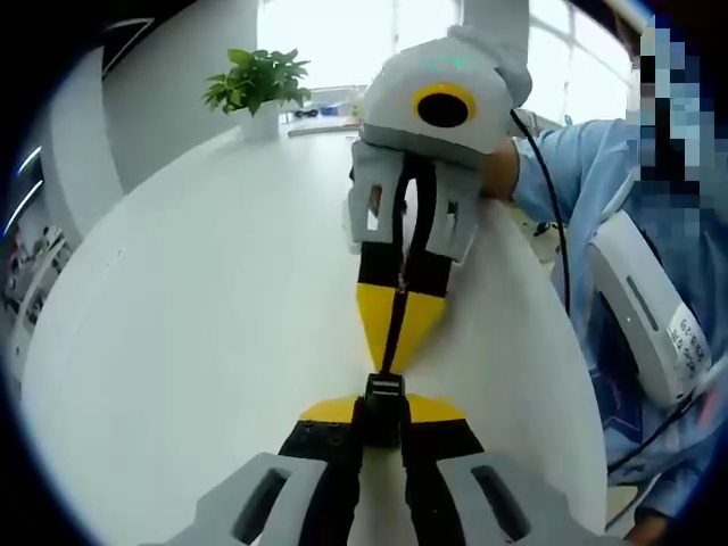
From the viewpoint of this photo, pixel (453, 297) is 7 in away.
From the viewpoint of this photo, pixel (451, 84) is 3 in away.
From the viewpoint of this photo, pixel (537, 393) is 5 in away.
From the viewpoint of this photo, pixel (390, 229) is 5 in away.
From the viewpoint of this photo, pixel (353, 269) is 8 in away.
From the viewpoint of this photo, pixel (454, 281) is 8 in away.
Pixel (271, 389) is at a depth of 5 in.
